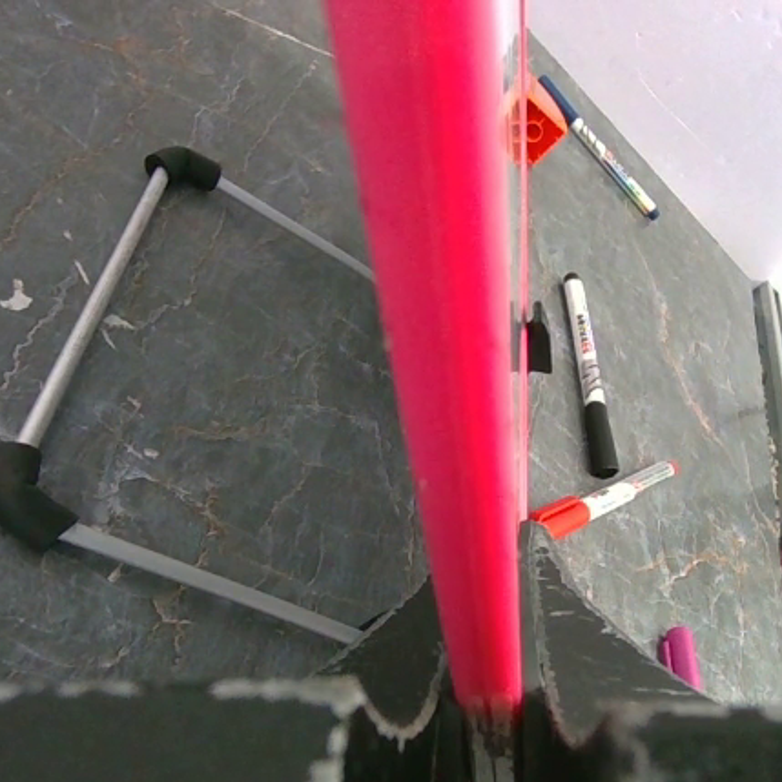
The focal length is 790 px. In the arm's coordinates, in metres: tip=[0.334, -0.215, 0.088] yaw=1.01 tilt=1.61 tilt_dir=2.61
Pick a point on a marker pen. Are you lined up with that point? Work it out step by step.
Marker pen: at (573, 511)
Spot straight below the gripper: (282, 694)
Error right in the picture ≈ 0.108 m
Error up in the picture ≈ 0.109 m
Picture right, in the arm's axes = (cos(yaw), sin(yaw)) = (cos(1.01), sin(1.01)) = (0.532, 0.847)
Picture up, in the arm's axes = (-sin(yaw), cos(yaw)) = (-0.847, 0.532)
Move = error right × picture right + error up × picture up = 0.108 × (0.532, 0.847) + 0.109 × (-0.847, 0.532) = (-0.035, 0.149) m
New position = tip + move = (0.334, -0.215) + (-0.035, 0.149) = (0.299, -0.066) m
Length of the move = √((-0.035)² + 0.149²) = 0.153 m
Lined up (within 0.02 m)? 0.153 ≥ 0.02, so no
